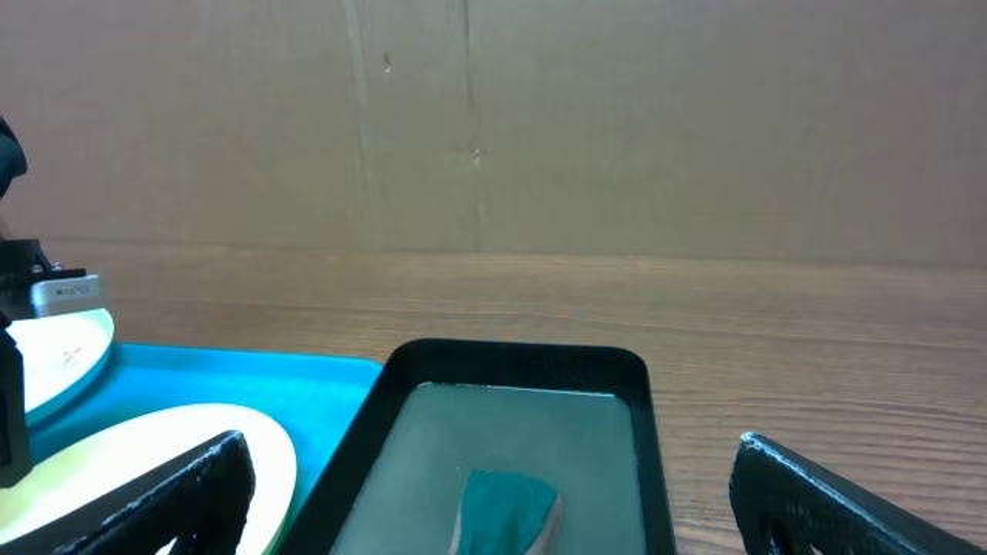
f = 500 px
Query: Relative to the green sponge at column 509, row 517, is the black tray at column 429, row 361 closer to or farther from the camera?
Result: farther
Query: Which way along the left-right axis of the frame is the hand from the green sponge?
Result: left
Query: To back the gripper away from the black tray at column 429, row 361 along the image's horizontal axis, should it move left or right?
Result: right
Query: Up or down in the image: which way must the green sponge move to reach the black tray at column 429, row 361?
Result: up
